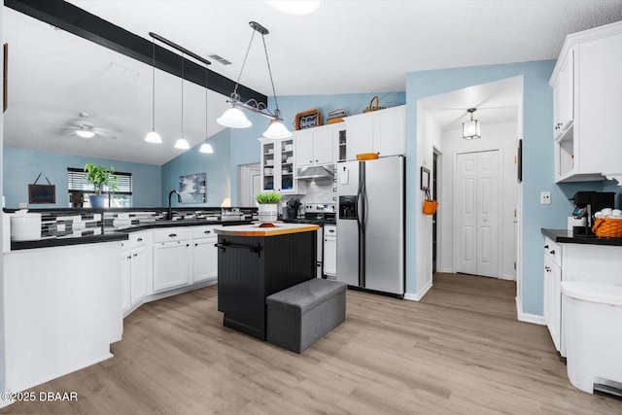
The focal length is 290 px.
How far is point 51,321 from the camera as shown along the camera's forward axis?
73.9 inches

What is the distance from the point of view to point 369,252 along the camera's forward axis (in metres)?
3.77

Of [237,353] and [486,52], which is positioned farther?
[486,52]

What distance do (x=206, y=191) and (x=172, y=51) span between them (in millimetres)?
4213

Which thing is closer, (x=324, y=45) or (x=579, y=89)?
(x=579, y=89)

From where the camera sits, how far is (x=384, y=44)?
2959mm

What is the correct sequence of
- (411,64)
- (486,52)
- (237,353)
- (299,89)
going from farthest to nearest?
(299,89) > (411,64) > (486,52) > (237,353)

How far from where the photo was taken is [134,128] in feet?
21.1

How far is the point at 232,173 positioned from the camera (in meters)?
6.55

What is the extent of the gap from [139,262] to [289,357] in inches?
80.1

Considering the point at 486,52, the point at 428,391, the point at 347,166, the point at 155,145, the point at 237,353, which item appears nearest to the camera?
the point at 428,391

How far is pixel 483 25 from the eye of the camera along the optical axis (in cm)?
243

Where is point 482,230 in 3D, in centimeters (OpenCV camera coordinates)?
(281, 38, 477)

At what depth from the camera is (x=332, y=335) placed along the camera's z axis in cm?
255

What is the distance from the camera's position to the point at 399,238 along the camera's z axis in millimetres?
3566

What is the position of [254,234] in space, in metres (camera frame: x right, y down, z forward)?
(-0.46, 0.22, 2.35)

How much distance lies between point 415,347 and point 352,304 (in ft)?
3.56

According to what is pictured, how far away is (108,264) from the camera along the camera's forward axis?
2158 millimetres

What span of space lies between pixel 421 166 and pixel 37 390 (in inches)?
158

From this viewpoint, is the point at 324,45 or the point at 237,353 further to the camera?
the point at 324,45

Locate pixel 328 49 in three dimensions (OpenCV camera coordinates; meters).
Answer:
(0.19, -1.75, 3.21)

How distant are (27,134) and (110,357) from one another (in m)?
6.11

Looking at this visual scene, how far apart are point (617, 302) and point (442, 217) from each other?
3501 millimetres
